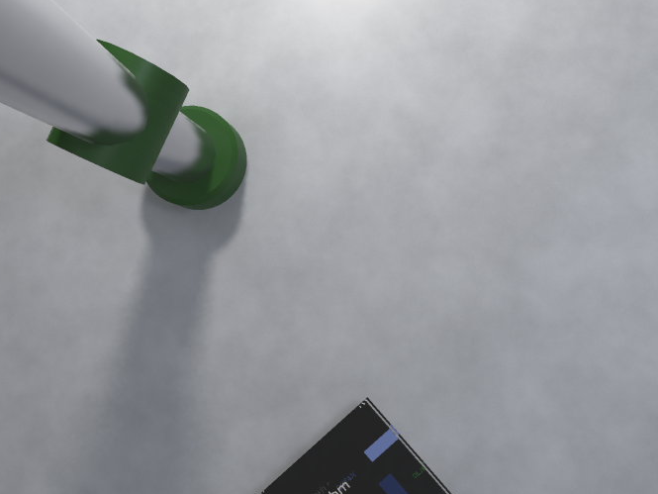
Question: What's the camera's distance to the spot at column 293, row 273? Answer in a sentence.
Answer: Measured from the camera, the spot at column 293, row 273 is 54.4 cm away.

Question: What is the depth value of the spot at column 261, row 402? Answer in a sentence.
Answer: The spot at column 261, row 402 appears at a camera distance of 54.0 cm.

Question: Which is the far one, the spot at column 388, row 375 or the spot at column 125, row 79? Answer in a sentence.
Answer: Out of the spot at column 388, row 375 and the spot at column 125, row 79, the one further from the camera is the spot at column 388, row 375.

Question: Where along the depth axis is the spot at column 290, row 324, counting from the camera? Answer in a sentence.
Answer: The camera sees the spot at column 290, row 324 at a depth of 54.1 cm.

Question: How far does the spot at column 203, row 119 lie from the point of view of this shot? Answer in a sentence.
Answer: The spot at column 203, row 119 appears at a camera distance of 52.9 cm.

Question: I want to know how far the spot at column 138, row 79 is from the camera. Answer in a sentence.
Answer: The estimated depth of the spot at column 138, row 79 from the camera is 38.5 cm.

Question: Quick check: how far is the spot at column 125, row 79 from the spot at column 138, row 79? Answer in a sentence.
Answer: Between the spot at column 125, row 79 and the spot at column 138, row 79, the distance is 4.1 cm.

